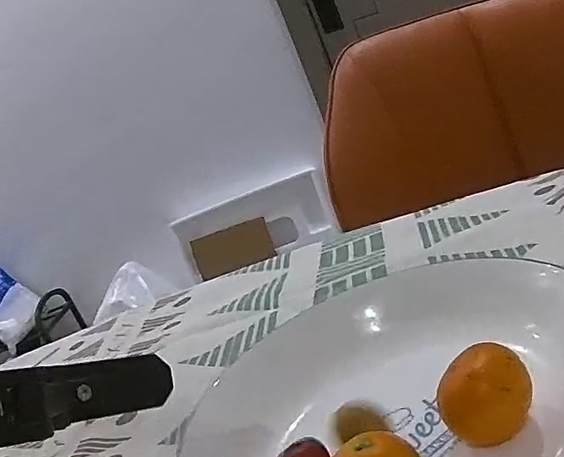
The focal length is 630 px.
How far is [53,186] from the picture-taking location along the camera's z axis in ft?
6.32

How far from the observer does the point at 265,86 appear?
1.73m

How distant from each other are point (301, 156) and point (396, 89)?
3.382 feet

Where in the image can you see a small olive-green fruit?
(355,420)

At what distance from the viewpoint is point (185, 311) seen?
554 millimetres

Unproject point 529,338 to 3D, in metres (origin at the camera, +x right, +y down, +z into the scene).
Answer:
(0.116, 0.050, 0.280)

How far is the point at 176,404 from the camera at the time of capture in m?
0.39

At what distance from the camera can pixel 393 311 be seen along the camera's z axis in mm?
342

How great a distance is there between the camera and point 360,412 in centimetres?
26.7

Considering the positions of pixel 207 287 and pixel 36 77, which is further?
pixel 36 77

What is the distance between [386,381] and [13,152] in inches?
73.54

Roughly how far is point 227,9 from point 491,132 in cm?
111.3

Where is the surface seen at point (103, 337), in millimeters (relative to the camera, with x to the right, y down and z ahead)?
(-175, 100, 594)

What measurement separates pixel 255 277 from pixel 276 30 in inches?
49.36

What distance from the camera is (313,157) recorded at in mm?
1774

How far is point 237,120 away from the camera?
5.826 ft

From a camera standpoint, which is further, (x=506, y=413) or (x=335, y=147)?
(x=335, y=147)
